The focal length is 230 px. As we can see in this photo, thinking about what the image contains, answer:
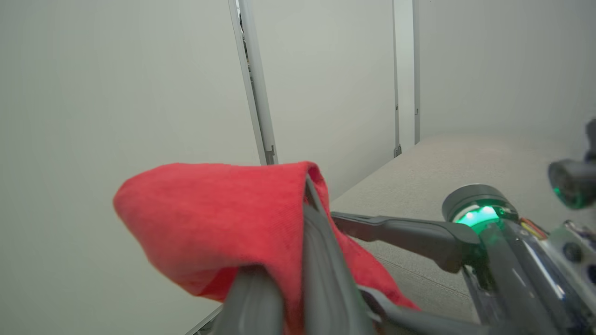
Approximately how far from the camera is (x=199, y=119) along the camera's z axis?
1.969 ft

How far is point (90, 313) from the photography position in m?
0.466

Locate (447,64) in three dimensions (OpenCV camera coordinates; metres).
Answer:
(0.690, -0.446, 1.035)

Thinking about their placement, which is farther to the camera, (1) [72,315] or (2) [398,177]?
(2) [398,177]

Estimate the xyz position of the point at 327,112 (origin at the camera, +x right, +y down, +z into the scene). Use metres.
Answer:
(0.123, -0.207, 0.969)

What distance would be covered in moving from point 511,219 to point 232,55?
68.6 cm

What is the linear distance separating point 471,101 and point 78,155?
4.542 ft

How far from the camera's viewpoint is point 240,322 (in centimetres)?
4.8

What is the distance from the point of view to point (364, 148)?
48.78 inches

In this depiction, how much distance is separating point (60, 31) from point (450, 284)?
32.03 inches

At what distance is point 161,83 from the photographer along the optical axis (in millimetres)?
523

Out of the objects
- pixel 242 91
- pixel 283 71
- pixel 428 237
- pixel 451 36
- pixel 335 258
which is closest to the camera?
pixel 335 258

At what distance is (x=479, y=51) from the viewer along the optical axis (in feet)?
3.056

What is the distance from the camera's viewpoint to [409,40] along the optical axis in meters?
1.115

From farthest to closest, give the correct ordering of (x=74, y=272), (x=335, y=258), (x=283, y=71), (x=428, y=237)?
1. (x=283, y=71)
2. (x=74, y=272)
3. (x=428, y=237)
4. (x=335, y=258)

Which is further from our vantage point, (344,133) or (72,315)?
(344,133)

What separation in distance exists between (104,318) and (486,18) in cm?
156.4

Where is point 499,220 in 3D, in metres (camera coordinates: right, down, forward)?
(0.116, 0.034, 0.127)

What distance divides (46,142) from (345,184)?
1.045 metres

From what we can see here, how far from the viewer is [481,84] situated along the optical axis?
3.184ft

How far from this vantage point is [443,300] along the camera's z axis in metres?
0.356

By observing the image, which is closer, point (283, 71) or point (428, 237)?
point (428, 237)

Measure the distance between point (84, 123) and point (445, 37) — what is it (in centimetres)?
131.6
